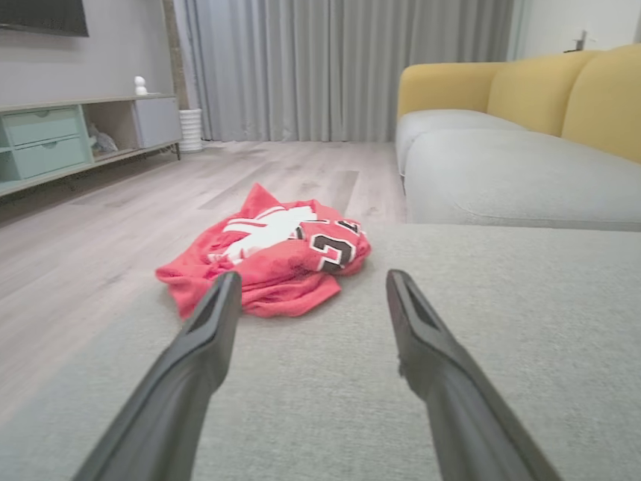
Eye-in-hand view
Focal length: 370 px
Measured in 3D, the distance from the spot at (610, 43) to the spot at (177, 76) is 3.02 m.
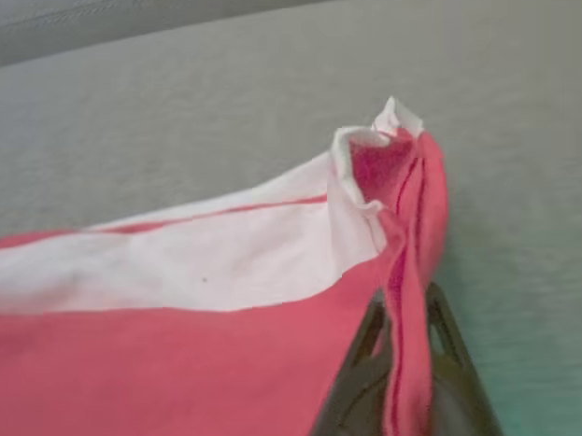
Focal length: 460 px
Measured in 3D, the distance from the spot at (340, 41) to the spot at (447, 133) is 0.10 m.
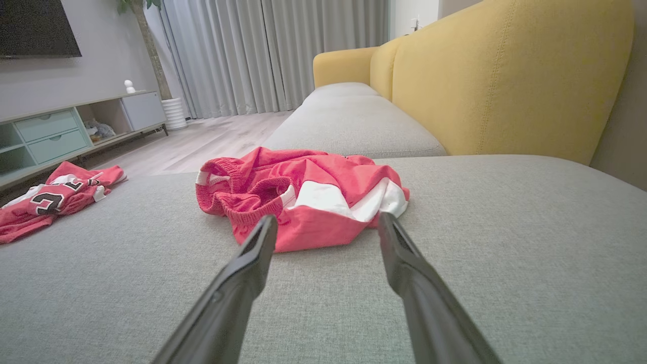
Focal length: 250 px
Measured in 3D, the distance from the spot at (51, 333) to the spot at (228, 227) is 0.18 m.
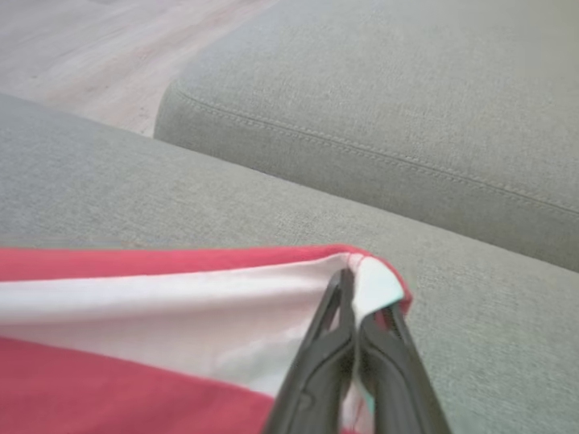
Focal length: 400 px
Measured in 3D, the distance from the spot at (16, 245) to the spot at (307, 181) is 0.24 m.
